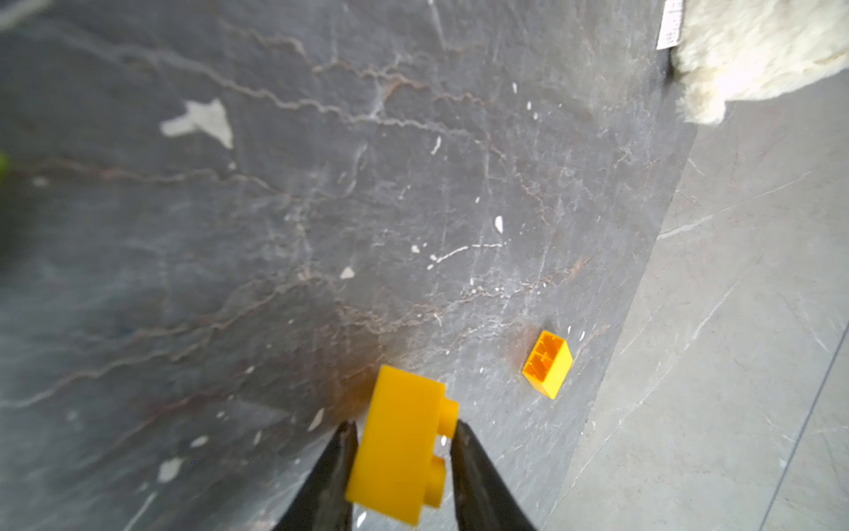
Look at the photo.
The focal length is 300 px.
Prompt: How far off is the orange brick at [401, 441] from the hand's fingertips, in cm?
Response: The orange brick at [401, 441] is 1.5 cm away.

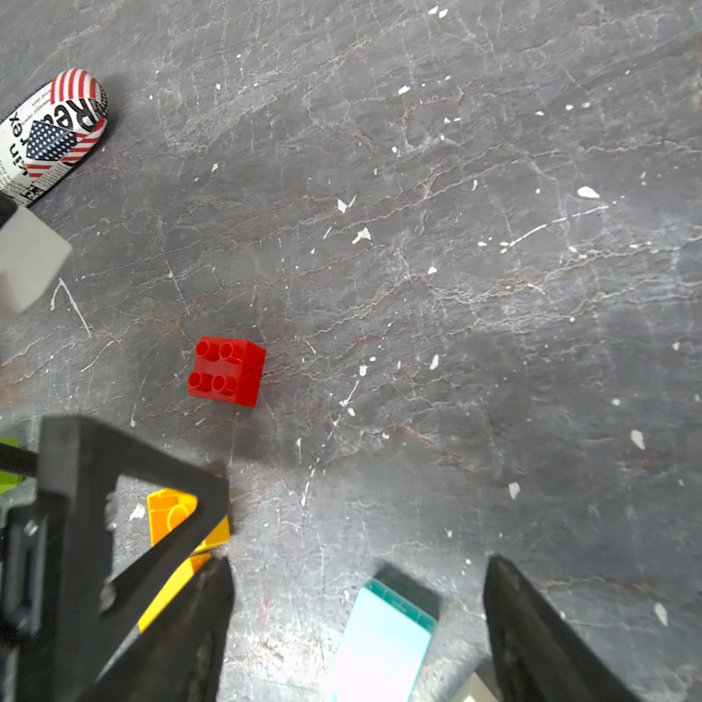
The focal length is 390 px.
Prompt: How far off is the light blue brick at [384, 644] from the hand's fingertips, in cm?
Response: The light blue brick at [384, 644] is 8.3 cm away.

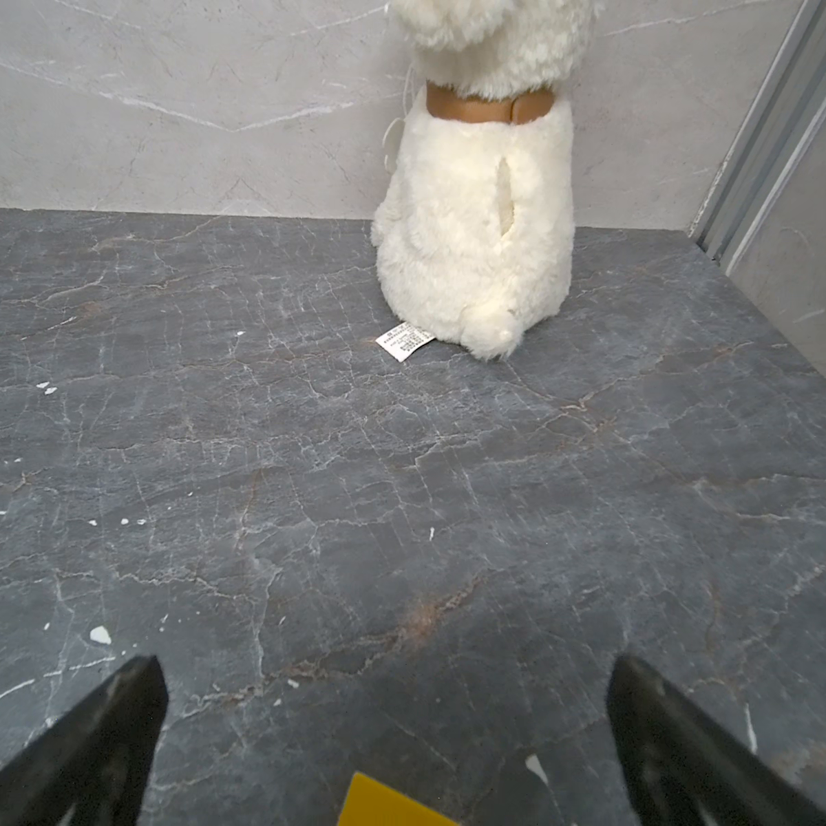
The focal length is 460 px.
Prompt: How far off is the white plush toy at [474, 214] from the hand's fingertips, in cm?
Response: The white plush toy at [474, 214] is 21.1 cm away.

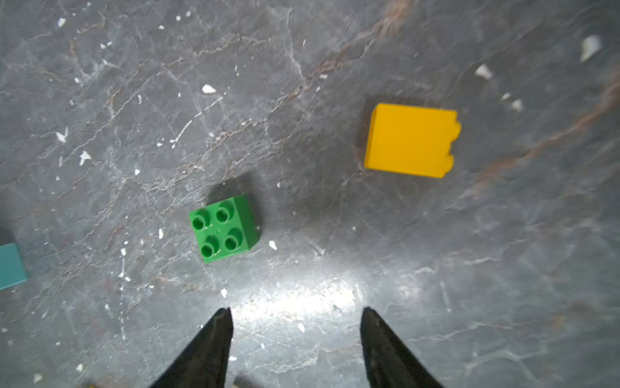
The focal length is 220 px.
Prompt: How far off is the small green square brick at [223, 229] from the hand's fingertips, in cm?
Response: The small green square brick at [223, 229] is 6.3 cm away.

